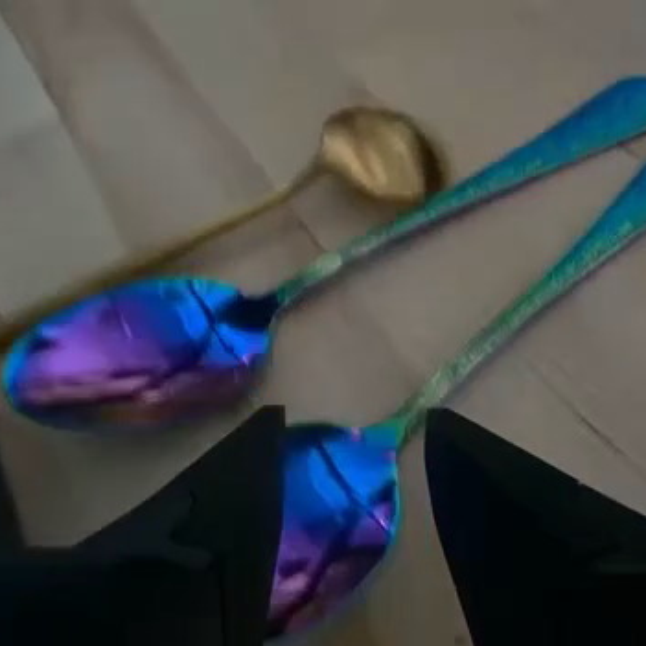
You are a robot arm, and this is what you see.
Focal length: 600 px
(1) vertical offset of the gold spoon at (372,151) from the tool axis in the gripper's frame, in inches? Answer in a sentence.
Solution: Move the gripper 2 inches up.
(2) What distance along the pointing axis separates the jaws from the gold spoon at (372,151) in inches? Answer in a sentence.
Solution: I'd say 3 inches.
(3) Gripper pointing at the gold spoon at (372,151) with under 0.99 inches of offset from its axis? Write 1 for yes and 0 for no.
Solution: 0
